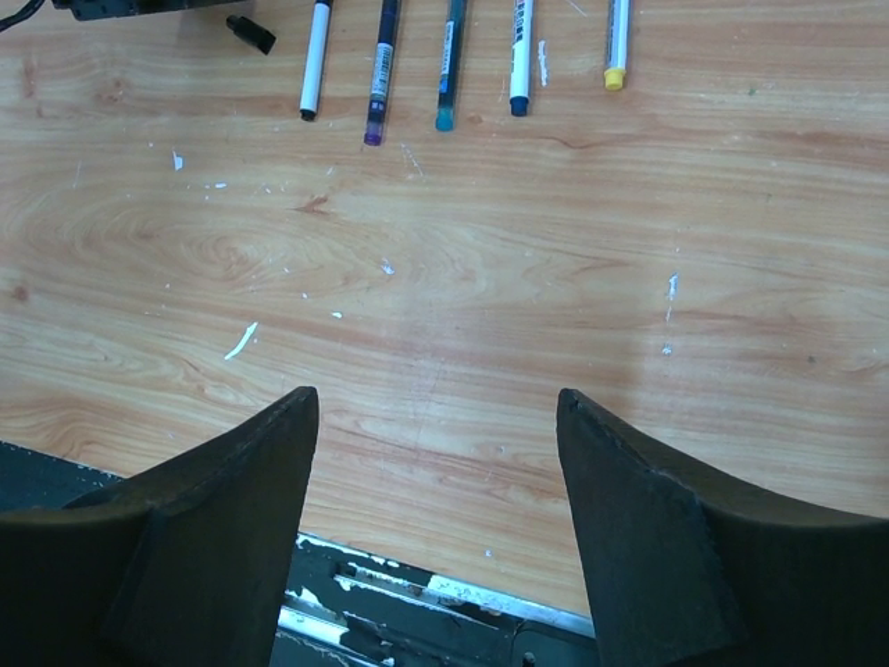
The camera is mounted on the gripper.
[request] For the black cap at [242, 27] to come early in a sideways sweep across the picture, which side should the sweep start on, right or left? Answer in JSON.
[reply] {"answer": "left"}
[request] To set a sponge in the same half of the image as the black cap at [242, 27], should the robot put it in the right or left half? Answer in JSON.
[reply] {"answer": "left"}
